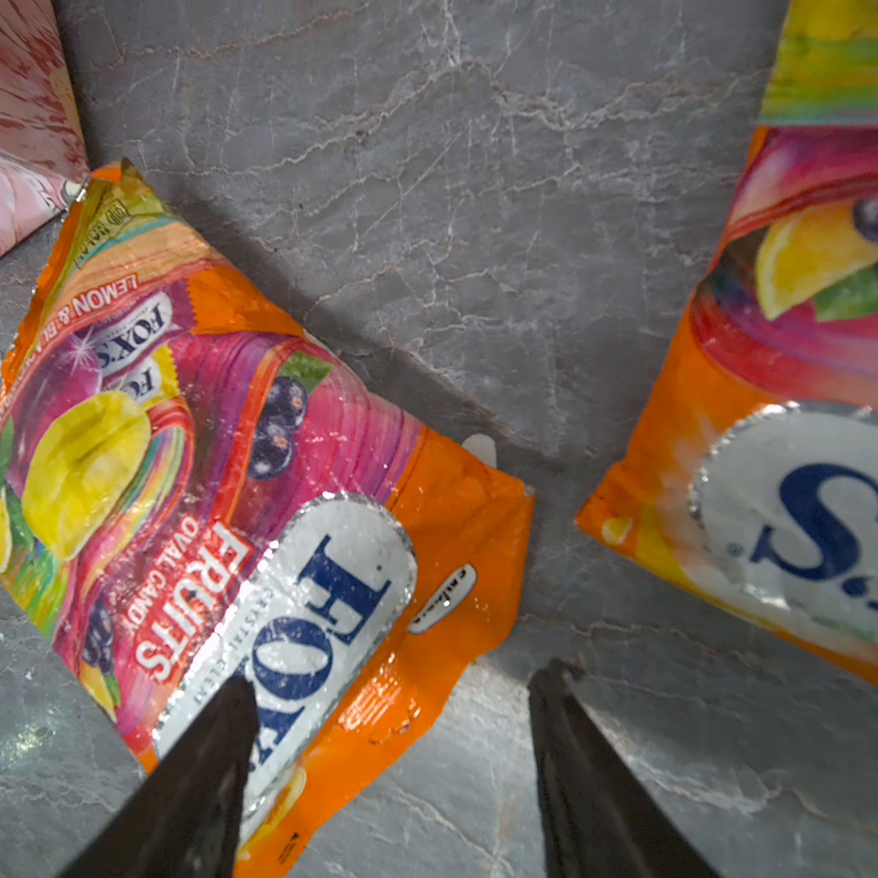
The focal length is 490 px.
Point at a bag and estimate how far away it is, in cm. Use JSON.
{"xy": [215, 516], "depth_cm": 11.9}
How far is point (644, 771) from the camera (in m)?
0.118
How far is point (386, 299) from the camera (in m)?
0.139
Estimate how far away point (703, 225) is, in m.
0.113
